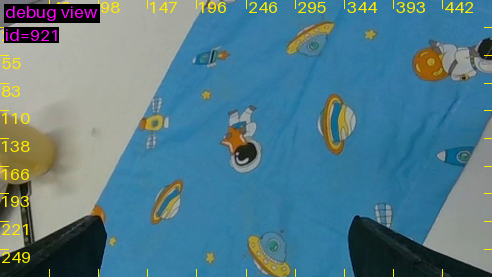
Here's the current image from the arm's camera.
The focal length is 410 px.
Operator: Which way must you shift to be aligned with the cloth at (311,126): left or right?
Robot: The cloth at (311,126) is positioned to the gripper's right.
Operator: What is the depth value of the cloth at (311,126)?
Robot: From the lens, the cloth at (311,126) is about 0.422 m away.
